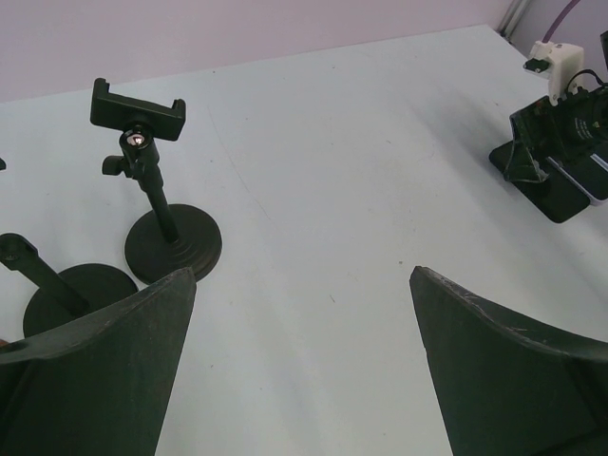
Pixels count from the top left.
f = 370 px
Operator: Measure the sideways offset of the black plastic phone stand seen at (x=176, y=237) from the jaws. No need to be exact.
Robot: The side-to-side move that centers the gripper on the black plastic phone stand seen at (x=176, y=237) is 150 millimetres to the left.
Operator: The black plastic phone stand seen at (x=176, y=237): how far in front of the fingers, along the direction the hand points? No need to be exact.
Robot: The forward distance from the fingertips along the approach axis to the black plastic phone stand seen at (x=176, y=237) is 188 millimetres.
